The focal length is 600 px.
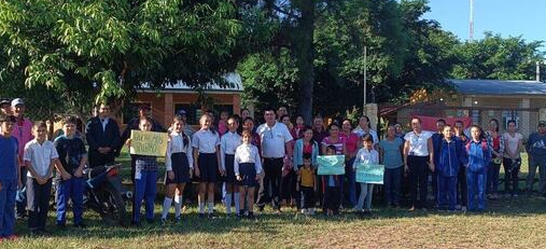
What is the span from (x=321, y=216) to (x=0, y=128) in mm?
4519

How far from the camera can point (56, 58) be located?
8320mm

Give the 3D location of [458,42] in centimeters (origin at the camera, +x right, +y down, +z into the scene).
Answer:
(1177, -520, 3816)

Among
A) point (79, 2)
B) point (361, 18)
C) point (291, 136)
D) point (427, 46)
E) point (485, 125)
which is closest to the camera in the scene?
point (79, 2)

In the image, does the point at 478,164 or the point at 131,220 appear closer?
the point at 131,220

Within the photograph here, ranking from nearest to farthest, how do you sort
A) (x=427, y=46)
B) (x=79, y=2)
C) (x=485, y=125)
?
(x=79, y=2) → (x=485, y=125) → (x=427, y=46)

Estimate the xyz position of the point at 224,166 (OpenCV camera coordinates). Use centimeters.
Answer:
(-71, 61, 886)

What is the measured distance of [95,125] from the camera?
8.44 metres

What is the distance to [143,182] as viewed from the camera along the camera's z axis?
26.6ft

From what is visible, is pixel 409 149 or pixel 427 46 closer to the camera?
pixel 409 149

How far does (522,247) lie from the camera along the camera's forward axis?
718 centimetres

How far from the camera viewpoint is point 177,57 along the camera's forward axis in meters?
9.44

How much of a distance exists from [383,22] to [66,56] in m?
6.61

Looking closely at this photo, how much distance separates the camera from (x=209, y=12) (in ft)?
29.5

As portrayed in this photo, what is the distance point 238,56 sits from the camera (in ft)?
34.7

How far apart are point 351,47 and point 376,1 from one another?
208 centimetres

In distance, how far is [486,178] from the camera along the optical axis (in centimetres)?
1001

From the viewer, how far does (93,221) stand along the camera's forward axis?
320 inches

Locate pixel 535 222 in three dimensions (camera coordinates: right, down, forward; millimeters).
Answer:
(3825, 1425, 8817)

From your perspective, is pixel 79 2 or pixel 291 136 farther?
pixel 291 136

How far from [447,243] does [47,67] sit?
5721 mm

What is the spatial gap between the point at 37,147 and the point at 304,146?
12.9ft

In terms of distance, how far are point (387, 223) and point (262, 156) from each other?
2106 mm
